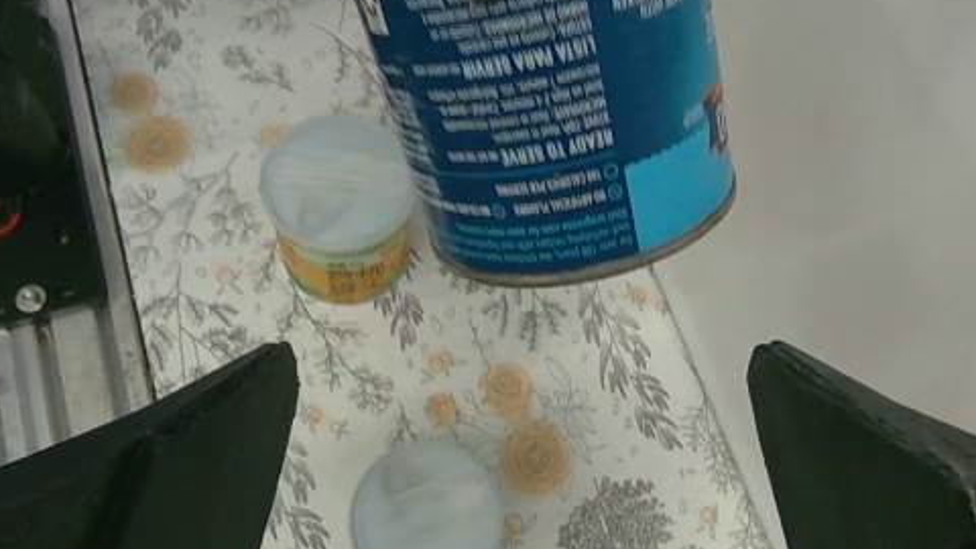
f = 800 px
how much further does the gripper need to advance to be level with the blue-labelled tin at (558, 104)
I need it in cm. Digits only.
5
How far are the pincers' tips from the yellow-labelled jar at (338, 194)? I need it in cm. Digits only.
26
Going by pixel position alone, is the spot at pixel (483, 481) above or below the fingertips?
below
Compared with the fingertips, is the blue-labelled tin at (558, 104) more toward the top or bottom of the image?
top
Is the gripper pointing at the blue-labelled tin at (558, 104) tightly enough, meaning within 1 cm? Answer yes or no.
no
